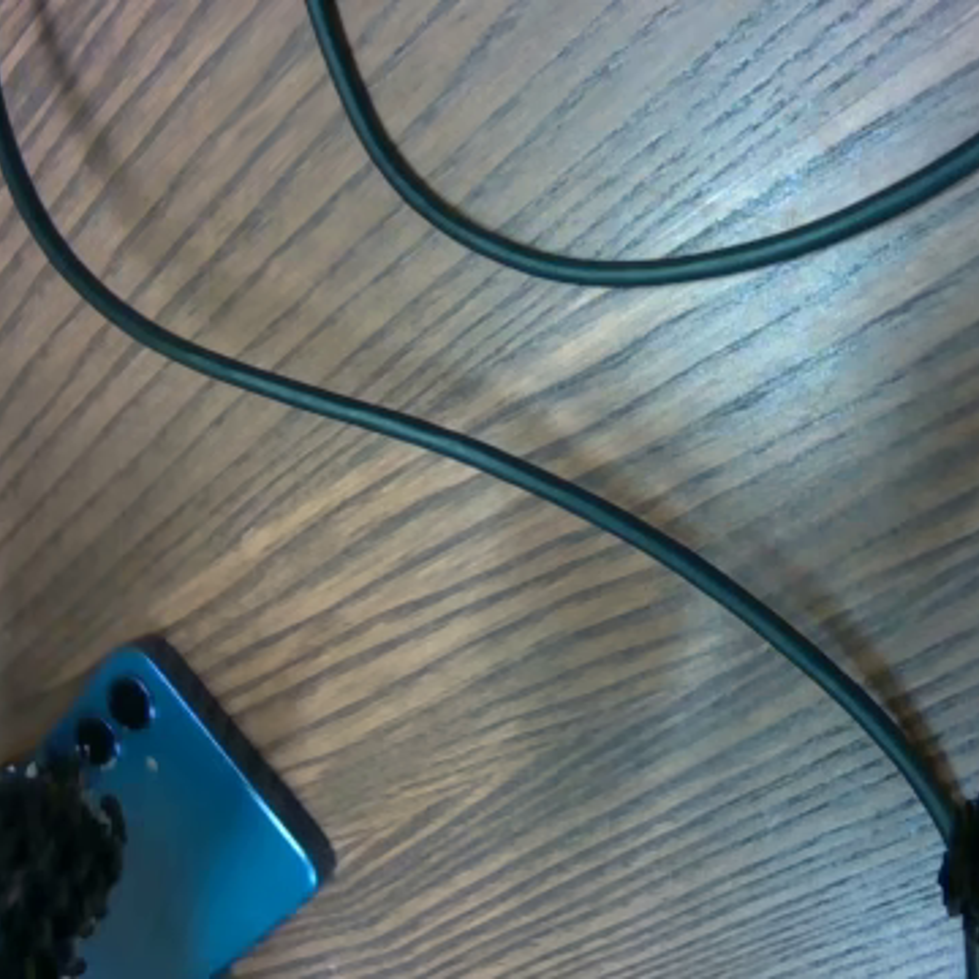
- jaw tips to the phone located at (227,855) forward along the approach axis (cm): 8.2
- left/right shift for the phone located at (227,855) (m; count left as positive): 0.077
